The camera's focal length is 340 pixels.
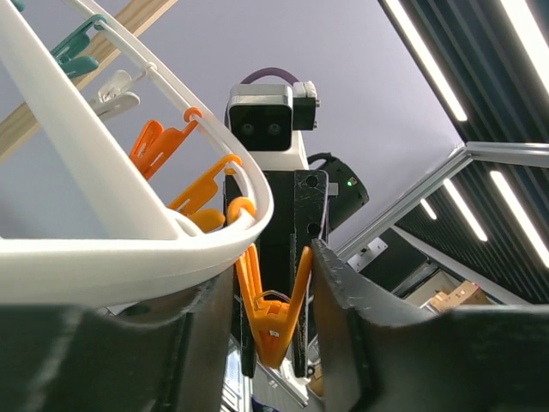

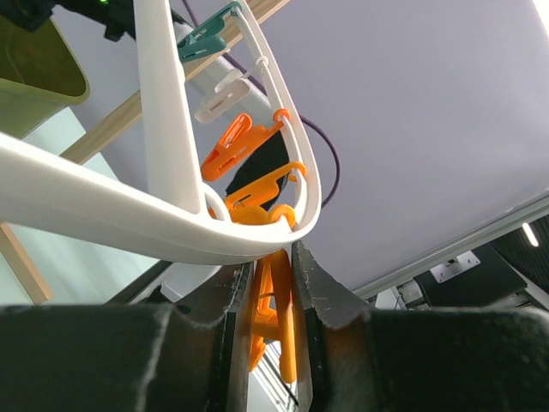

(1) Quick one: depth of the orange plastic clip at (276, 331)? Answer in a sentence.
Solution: The orange plastic clip at (276, 331) sits about 12.8 centimeters away.
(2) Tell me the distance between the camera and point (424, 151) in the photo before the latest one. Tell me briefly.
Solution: 82.7 centimeters or so.
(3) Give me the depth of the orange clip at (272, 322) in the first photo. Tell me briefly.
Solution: Around 13.8 centimeters.
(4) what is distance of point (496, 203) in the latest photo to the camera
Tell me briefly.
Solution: Around 75.2 centimeters.
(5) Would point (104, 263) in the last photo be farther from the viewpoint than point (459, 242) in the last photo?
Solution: No.
